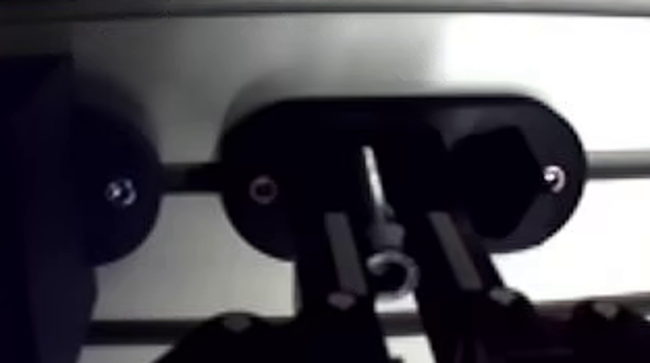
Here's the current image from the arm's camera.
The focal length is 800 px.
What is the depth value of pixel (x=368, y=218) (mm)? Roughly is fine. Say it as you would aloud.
one hundred eighty-eight millimetres

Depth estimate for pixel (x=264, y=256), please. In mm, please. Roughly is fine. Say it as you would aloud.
two hundred thirty-two millimetres

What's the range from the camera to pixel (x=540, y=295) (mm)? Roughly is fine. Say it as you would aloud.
two hundred forty-six millimetres

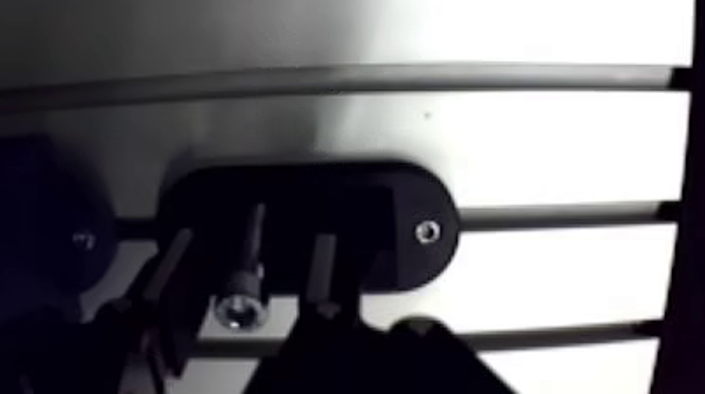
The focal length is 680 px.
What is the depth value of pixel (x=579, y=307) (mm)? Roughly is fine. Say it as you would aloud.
two hundred forty-three millimetres

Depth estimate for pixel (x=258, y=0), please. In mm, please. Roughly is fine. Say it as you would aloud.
two hundred ten millimetres

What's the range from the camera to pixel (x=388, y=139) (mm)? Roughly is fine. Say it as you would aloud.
two hundred twenty-four millimetres

